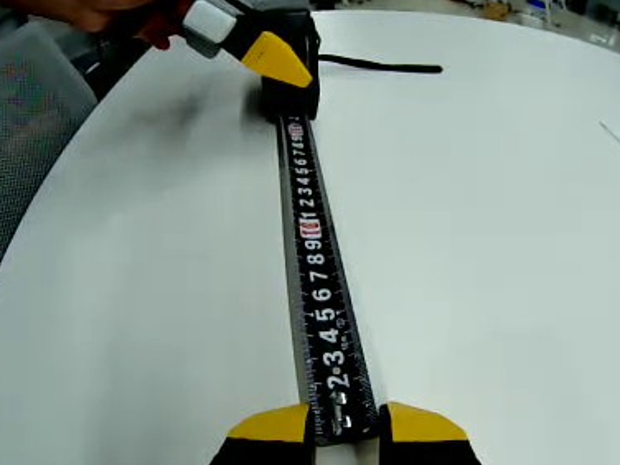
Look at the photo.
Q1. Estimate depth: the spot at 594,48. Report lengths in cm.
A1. ~53.2 centimetres

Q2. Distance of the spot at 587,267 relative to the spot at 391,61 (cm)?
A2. ~30.3 centimetres

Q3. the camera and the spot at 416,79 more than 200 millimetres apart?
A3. yes

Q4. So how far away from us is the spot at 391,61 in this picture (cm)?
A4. ~35.7 centimetres

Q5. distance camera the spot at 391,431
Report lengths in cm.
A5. ~8.3 centimetres

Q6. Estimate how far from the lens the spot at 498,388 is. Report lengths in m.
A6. ~0.123 metres

